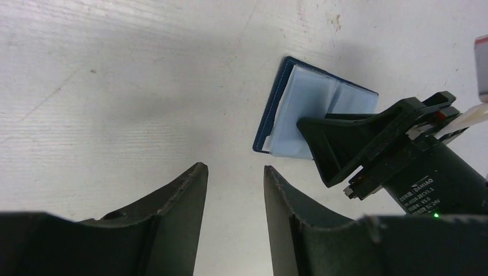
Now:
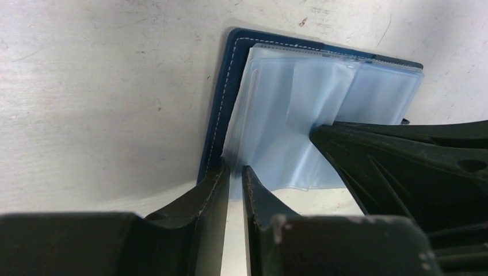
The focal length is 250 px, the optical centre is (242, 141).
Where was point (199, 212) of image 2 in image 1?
on the gripper
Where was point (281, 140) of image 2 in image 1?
[282, 138]
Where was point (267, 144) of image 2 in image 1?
[275, 139]
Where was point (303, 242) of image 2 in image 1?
on the gripper
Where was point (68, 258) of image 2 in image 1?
on the gripper
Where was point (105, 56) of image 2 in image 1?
[206, 87]
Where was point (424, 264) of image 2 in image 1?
on the gripper
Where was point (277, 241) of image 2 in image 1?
on the gripper
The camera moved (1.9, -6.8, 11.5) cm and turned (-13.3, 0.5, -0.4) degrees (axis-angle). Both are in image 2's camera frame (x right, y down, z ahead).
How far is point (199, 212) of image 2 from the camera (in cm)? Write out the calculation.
Same point in image 1: it moves with the camera, so can't triangulate
Depth ≈ 7.7 cm
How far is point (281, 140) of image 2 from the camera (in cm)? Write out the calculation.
Same point in image 1: (282, 138)
Lens distortion: small
Without the rotation = (282, 138) rotated by (13.3, -0.5, 0.4) degrees = (281, 79)
Shift in y = 79 − 140 = -61 px
Pixels from centre = 79 − 141 = -62 px
Depth = (focal length × move down − pixels from centre × move ahead) / shift = (250 × (-6.8) − (-62) × 11.5) / (-61) = (-1700 − (-713)) / (-61) = -987 / (-61) = 16.2 cm
